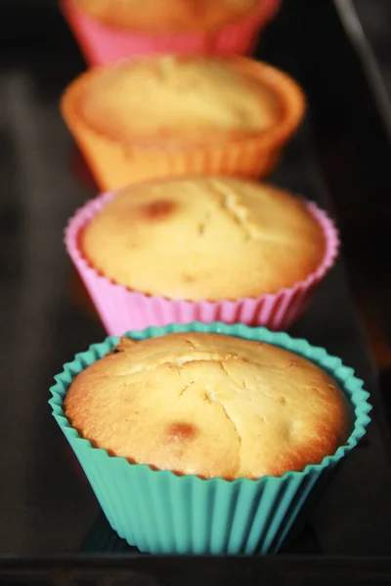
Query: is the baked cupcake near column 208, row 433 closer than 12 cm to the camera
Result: No.
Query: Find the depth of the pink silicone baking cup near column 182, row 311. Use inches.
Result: Roughly 11.7 in.
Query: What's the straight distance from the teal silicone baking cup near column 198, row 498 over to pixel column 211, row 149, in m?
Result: Roughly 0.135 m.
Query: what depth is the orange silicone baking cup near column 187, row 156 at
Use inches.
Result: Roughly 13.7 in.
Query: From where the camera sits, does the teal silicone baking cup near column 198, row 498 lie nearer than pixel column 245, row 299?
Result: Yes.
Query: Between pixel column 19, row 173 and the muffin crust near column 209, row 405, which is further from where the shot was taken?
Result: Pixel column 19, row 173.
